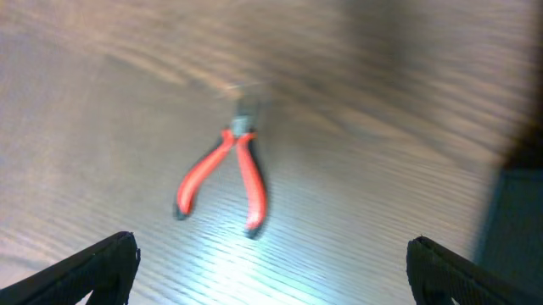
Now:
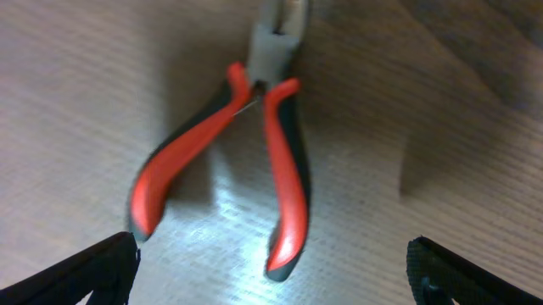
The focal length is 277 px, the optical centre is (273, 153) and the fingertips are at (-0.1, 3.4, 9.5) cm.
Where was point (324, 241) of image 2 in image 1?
[279, 217]
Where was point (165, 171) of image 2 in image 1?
[193, 180]
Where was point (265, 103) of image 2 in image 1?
[238, 143]
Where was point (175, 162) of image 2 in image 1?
[197, 174]
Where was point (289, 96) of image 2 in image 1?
[250, 139]
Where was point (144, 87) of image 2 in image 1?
[172, 139]
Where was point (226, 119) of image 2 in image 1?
[221, 152]
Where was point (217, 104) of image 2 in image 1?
[217, 146]
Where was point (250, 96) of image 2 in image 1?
[233, 142]
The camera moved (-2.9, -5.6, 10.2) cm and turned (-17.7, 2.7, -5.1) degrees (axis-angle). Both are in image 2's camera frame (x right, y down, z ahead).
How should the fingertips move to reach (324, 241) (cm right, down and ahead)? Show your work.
Same point in image 1: (279, 217)
Lens distortion: small
Without the rotation = (279, 217) rotated by (17.7, -2.7, 5.1) degrees = (264, 130)
Disparity in y = 130 - 241 = -111 px
Pixels from centre = 130 - 153 = -23 px
Depth = (focal length * move down - pixels from centre * move ahead) / disparity = (277 * (-5.6) - (-23) * 10.2) / (-111) = (-1551.2 - (-234.6)) / (-111) = -1316.6 / (-111) = 11.9 cm
Right of the camera = (x - centre x) * depth / focal length = (324 - 273) * 11.9 / 277 = 2.2 cm
Down from the camera = (y - centre y) * depth / focal length = (241 - 153) * 11.9 / 277 = 3.8 cm
Offset = (right, down, depth) - fingertips = (2.2, 3.8, 11.9) - (-0.1, 3.4, 9.5) = (2.3, 0.4, 2.4) cm
Between the fingers? no
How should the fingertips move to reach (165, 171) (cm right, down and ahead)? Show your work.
Same point in image 1: (193, 180)
Lens distortion: small
Without the rotation = (193, 180) rotated by (17.7, -2.7, 5.1) degrees = (178, 85)
Disparity in y = 85 - 171 = -86 px
Pixels from centre = 85 - 153 = -68 px
Depth = (focal length * move down - pixels from centre * move ahead) / disparity = (277 * (-5.6) - (-68) * 10.2) / (-86) = (-1551.2 - (-693.6)) / (-86) = -857.6 / (-86) = 10.0 cm
Right of the camera = (x - centre x) * depth / focal length = (165 - 273) * 10.0 / 277 = -3.9 cm
Down from the camera = (y - centre y) * depth / focal length = (171 - 153) * 10.0 / 277 = 0.6 cm
Offset = (right, down, depth) - fingertips = (-3.9, 0.6, 10.0) - (-0.1, 3.4, 9.5) = (-3.8, -2.8, 0.5) cm
Between the fingers? no
